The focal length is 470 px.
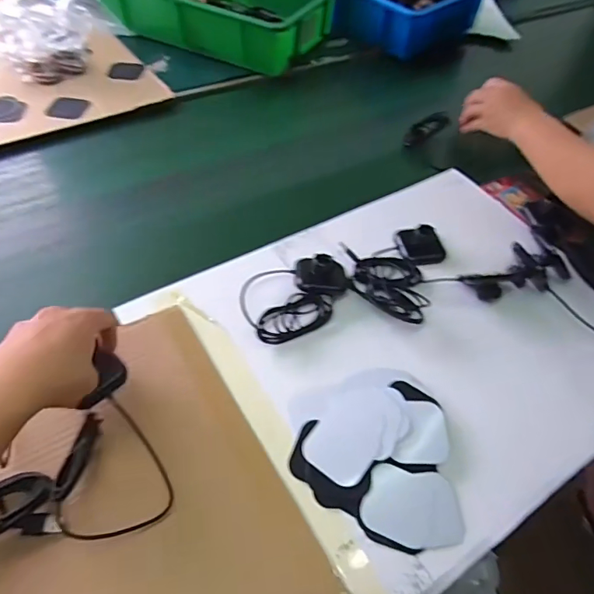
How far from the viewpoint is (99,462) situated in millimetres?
399

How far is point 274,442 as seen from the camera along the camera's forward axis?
0.42 meters

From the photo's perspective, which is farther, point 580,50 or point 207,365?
point 580,50

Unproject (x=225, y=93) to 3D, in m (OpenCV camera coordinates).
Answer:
(-0.121, -0.345, 0.795)

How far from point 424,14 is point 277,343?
28.81 inches

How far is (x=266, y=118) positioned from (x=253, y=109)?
0.102ft

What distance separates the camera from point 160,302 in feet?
1.67

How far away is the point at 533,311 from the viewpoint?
1.789 ft

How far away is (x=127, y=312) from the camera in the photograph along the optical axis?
0.50 meters

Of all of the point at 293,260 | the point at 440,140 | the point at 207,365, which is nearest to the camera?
the point at 207,365

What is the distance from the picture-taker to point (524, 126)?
643 millimetres

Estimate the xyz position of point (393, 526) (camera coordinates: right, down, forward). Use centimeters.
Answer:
(8.0, 19.0, 38.9)

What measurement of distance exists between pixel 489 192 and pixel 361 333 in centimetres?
32.3

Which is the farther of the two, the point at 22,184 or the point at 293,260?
the point at 22,184

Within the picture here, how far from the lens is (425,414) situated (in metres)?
0.44

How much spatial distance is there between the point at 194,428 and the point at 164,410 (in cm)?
3.4

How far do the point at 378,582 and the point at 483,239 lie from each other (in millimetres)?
421

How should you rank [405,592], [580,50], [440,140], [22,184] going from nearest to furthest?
[405,592]
[22,184]
[440,140]
[580,50]

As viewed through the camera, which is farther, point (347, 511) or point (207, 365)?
point (207, 365)

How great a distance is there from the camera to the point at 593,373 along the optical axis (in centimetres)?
50.1

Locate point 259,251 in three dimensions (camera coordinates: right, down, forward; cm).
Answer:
(-4.6, -5.6, 57.4)

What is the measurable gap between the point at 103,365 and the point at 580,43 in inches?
64.15

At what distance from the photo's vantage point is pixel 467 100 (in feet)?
2.42
